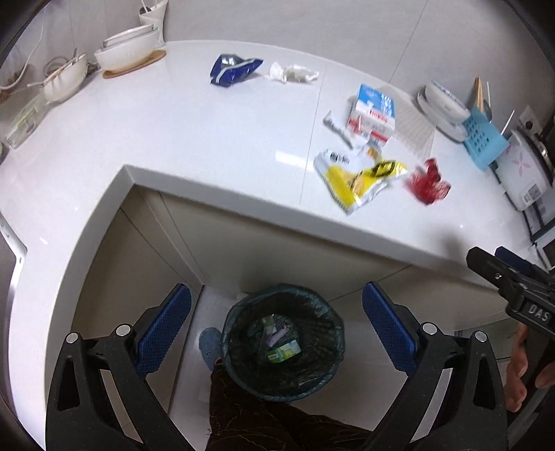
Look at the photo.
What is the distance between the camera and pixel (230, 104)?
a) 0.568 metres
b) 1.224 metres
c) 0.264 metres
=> c
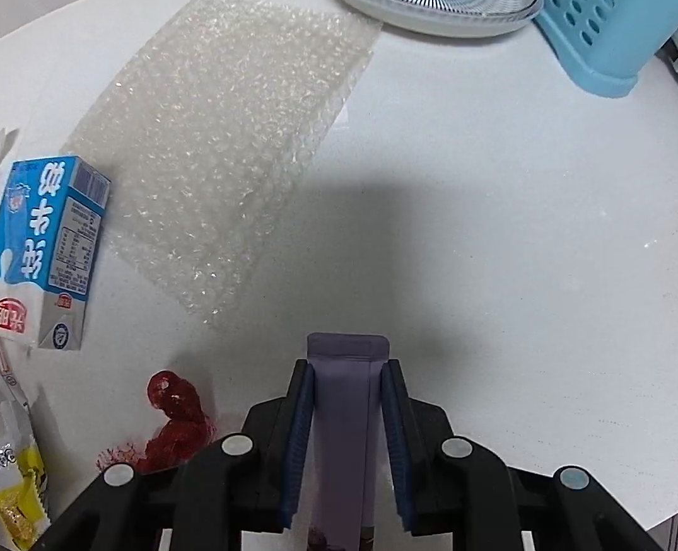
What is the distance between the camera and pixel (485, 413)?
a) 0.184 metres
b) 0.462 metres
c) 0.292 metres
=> a
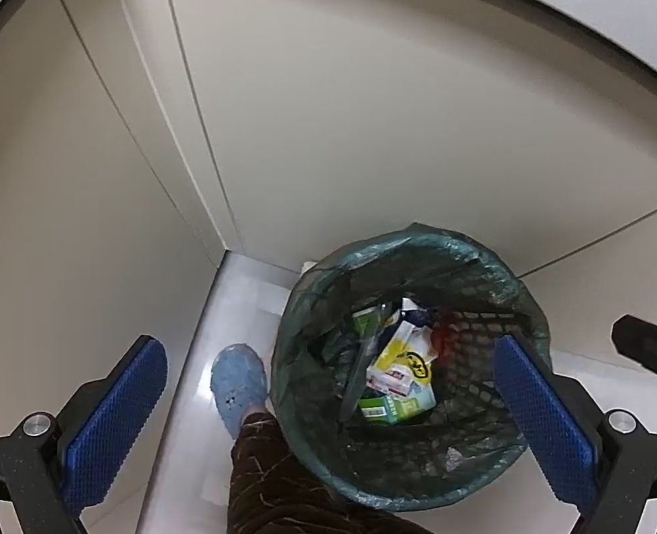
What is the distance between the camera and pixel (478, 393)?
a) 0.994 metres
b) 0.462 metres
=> b
